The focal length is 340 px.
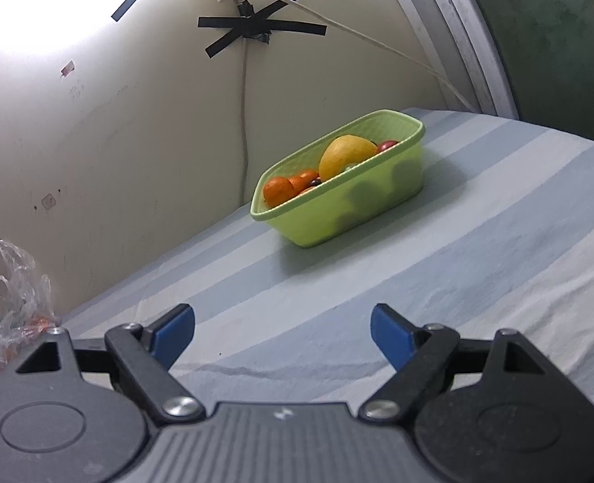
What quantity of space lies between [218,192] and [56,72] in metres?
0.390

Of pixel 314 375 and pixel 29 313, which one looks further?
pixel 29 313

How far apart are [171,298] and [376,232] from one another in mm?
256

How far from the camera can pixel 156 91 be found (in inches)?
19.21

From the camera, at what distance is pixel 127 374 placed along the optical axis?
67 millimetres

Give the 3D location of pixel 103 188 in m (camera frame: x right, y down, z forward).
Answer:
(-0.353, -0.094, 0.543)

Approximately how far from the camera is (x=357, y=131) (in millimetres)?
404

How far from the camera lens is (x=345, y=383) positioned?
171mm

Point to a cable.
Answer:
(243, 118)

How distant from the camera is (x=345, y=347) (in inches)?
7.56

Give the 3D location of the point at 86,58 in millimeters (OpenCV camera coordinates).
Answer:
(-362, -315, 439)

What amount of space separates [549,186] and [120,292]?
0.615 m

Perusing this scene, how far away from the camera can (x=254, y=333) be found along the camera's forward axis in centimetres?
24.9

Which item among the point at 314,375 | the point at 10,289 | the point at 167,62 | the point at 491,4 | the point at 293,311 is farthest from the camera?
the point at 10,289

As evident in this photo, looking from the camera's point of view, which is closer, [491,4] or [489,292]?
[489,292]

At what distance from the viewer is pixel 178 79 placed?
486 millimetres

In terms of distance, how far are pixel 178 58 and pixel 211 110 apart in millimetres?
107

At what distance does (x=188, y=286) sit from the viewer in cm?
38.7
